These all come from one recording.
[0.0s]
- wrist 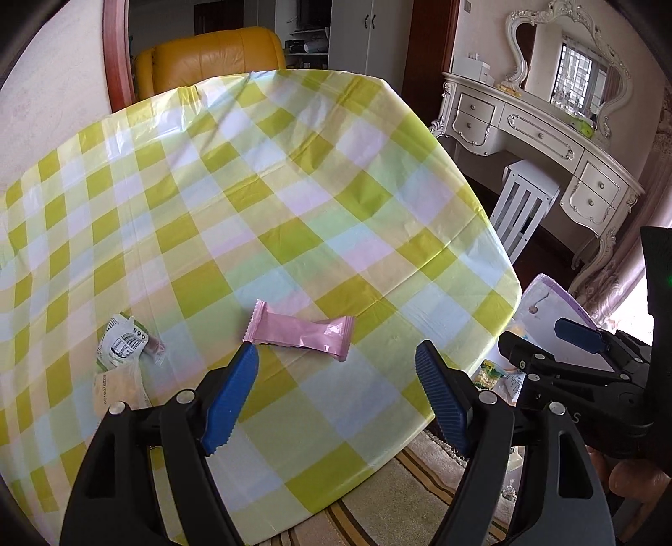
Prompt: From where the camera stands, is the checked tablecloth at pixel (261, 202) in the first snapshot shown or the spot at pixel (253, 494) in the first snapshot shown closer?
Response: The spot at pixel (253, 494) in the first snapshot shown

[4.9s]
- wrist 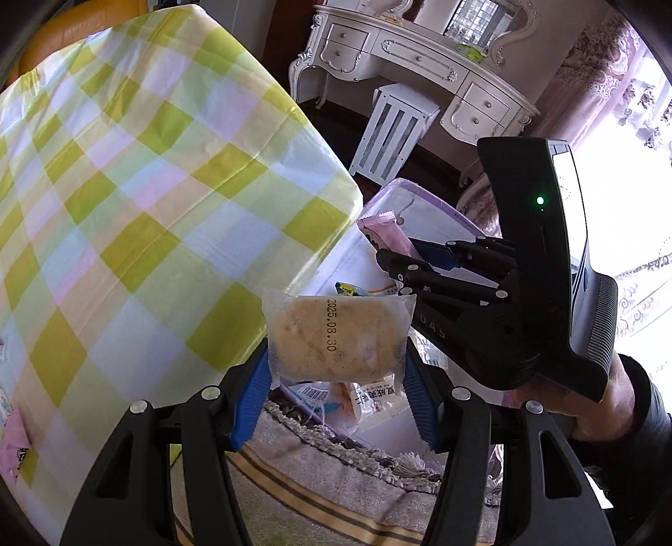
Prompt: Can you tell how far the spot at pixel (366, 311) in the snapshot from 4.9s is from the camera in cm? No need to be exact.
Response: Approx. 11 centimetres

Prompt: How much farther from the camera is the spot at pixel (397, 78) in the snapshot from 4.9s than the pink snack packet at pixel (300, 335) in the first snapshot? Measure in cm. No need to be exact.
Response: 95 centimetres

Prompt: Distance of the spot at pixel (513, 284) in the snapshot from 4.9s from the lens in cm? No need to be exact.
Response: Approx. 11 centimetres

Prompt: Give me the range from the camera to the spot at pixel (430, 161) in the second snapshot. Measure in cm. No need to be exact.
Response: Approx. 154 centimetres

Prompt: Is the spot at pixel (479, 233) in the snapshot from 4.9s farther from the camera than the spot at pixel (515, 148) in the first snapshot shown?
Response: No

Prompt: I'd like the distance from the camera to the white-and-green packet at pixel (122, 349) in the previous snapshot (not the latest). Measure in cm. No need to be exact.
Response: Approx. 16 centimetres

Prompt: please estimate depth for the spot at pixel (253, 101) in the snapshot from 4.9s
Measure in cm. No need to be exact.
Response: Approx. 20 centimetres

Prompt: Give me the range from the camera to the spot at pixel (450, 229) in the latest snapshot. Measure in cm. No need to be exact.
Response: Approx. 35 centimetres

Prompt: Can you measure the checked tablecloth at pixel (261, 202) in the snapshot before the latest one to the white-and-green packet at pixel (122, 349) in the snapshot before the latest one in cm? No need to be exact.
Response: Approx. 24 centimetres

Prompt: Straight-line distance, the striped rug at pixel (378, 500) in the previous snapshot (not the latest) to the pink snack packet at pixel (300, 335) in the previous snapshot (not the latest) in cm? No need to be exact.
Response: Approx. 14 centimetres

